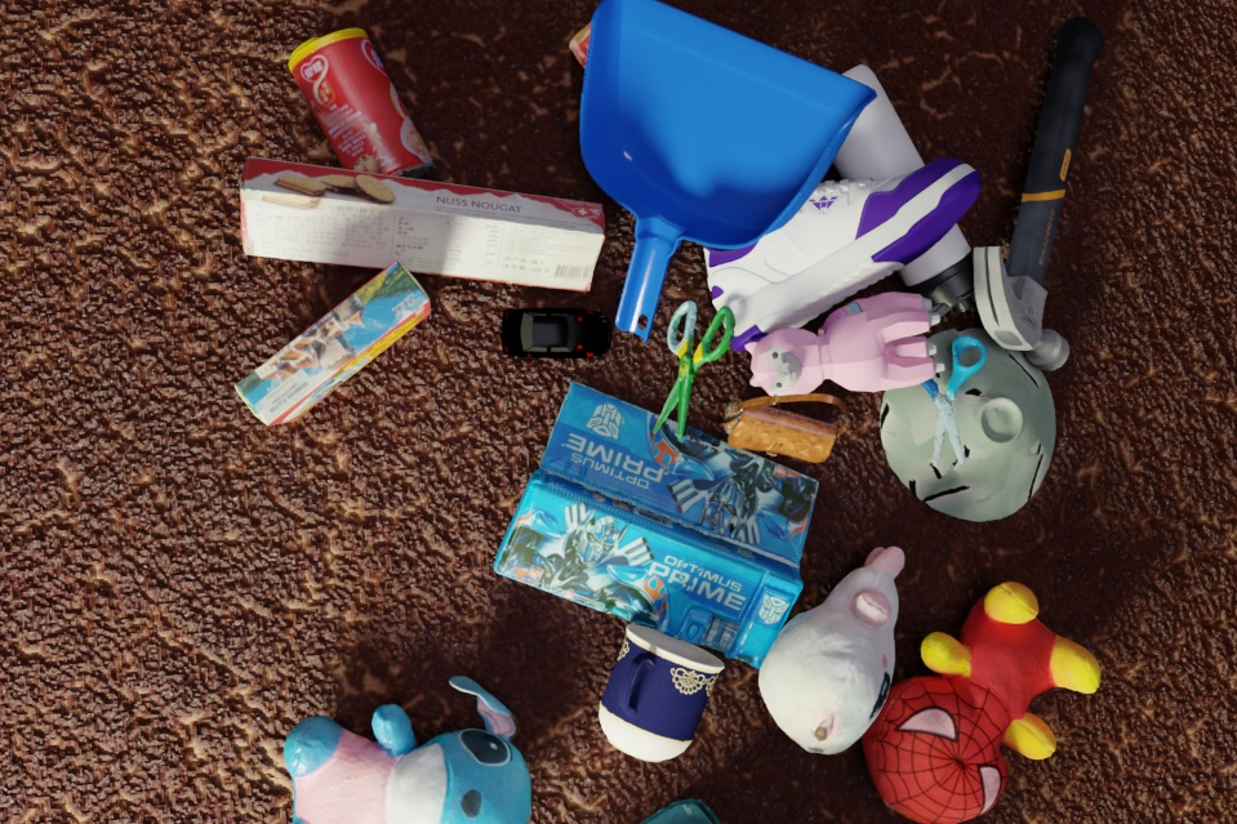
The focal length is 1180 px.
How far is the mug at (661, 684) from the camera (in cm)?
95.3
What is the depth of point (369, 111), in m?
0.910
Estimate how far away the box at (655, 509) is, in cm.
98.5
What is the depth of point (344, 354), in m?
0.876
